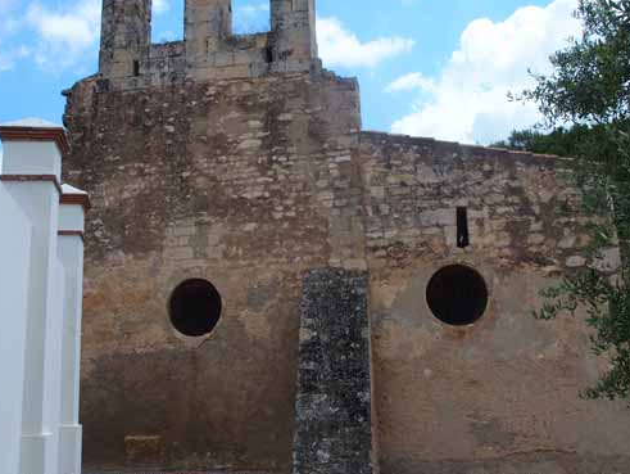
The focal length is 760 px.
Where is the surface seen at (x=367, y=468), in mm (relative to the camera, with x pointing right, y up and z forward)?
(540, -2381, 7979)

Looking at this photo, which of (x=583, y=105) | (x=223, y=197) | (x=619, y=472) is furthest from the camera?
(x=223, y=197)

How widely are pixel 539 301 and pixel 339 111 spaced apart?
3612mm

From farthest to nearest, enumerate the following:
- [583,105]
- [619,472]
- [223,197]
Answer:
1. [223,197]
2. [619,472]
3. [583,105]

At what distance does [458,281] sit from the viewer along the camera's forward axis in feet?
34.6

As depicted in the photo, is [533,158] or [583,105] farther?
[533,158]

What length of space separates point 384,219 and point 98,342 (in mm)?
4177

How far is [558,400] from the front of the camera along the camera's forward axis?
899 centimetres

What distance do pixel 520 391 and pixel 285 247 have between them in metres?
3.40

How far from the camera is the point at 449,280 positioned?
34.7 feet

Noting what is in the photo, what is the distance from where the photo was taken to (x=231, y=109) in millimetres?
10714

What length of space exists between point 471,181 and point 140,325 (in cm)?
475

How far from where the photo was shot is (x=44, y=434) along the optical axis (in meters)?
5.33

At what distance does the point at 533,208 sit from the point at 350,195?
7.54 feet

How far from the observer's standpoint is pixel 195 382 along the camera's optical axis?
9798 mm

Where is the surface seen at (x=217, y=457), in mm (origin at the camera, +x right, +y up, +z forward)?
(-1216, -2743, 9536)

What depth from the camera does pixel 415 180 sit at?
9878 millimetres

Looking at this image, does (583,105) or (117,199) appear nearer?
(583,105)

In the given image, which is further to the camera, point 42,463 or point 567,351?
point 567,351

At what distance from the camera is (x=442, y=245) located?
959 cm

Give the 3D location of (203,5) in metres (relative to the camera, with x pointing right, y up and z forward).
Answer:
(-1.66, 3.44, 11.12)

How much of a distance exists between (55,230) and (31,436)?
4.98ft

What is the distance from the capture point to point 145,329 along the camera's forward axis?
10126mm
